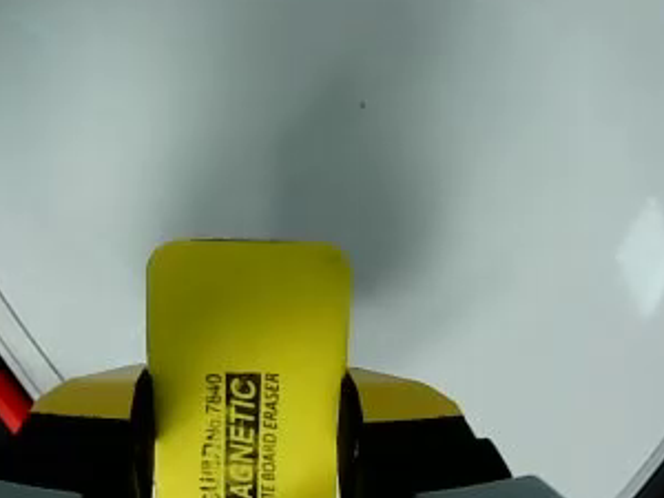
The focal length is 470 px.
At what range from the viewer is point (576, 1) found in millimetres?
195

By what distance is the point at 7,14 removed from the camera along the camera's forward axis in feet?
0.480

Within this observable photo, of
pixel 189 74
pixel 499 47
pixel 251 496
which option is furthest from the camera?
pixel 499 47

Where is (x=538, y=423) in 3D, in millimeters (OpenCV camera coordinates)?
(100, 85, 196)

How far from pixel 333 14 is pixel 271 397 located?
0.481ft

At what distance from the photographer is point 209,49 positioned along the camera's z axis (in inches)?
6.45

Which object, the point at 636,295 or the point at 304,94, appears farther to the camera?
the point at 636,295

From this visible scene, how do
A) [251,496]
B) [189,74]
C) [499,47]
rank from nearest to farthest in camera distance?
[251,496] < [189,74] < [499,47]

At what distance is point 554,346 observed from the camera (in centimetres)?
19.5

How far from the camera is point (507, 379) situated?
0.191 meters

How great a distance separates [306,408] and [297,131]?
0.106 metres

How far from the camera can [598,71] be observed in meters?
0.197

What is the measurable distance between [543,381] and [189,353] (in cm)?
16.6

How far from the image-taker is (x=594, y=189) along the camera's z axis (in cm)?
19.7

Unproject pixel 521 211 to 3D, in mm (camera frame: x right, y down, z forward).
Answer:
(82, -13, 189)

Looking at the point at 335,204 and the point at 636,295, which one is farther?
the point at 636,295

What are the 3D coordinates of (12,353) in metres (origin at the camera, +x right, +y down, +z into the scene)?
(-0.125, 0.048, 0.154)

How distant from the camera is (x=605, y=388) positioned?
0.203 m

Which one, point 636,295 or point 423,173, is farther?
point 636,295

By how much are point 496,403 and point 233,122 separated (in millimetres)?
163

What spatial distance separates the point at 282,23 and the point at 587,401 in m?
0.227

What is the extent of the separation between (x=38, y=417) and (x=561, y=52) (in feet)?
0.790

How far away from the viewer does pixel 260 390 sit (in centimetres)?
10.1
